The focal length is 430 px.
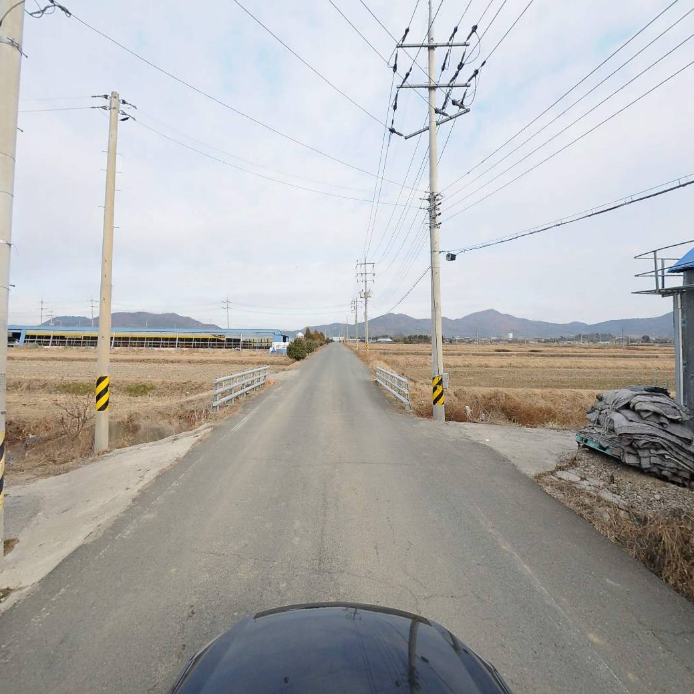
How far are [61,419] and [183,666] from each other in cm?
1097

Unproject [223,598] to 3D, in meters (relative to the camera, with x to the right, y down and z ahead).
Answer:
(-0.98, 1.99, 3.38)

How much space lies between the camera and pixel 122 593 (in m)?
3.45

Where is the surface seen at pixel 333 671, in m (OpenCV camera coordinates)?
(-0.06, 1.33, 1.78)

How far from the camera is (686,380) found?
7636 millimetres

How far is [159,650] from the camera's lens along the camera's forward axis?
2.79 metres

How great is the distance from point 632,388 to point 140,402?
1690 cm

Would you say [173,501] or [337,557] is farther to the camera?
[173,501]

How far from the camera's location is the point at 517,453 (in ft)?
27.6

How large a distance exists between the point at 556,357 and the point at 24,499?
68255 millimetres

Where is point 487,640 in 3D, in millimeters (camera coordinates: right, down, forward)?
(956, 2002, 3010)

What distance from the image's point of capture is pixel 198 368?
1498 inches

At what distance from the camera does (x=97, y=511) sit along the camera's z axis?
206 inches

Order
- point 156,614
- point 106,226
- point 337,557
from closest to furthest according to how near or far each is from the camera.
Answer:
point 156,614 → point 337,557 → point 106,226

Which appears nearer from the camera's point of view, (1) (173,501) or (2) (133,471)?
(1) (173,501)

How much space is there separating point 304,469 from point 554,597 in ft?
13.6

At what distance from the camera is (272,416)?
11.9 metres

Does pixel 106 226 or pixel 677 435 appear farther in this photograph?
pixel 106 226

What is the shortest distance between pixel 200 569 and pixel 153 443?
5831mm

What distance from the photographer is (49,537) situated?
4598 millimetres

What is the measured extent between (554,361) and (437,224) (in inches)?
1919

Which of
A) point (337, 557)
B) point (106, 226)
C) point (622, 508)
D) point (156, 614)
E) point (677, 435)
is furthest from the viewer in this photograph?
point (106, 226)

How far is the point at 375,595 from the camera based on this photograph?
3479 millimetres
